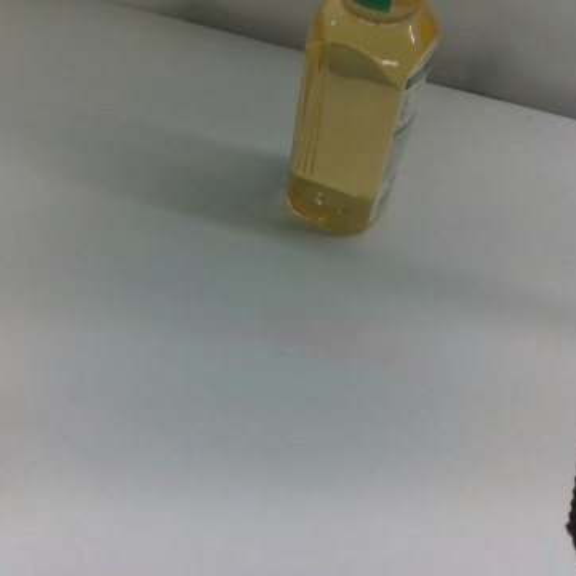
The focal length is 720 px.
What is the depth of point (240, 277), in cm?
42.8
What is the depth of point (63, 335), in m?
0.39
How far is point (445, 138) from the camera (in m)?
0.52
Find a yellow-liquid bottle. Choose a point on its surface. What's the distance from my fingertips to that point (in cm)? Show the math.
Where the fingertips would meet: pixel (289, 487), depth ≈ 11.9 cm
Yellow-liquid bottle: pixel (373, 37), depth ≈ 34.7 cm
Ahead = object depth - fingertip depth = 34.7 - 11.9 = 22.8 cm
Right of the fingertips ≈ 5.5 cm
Down from the fingertips ≈ -15.4 cm
Distance = sqrt(ahead^2 + right^2 + down^2) = sqrt(22.8^2 + 5.5^2 + (-15.4)^2) = 28.1 cm
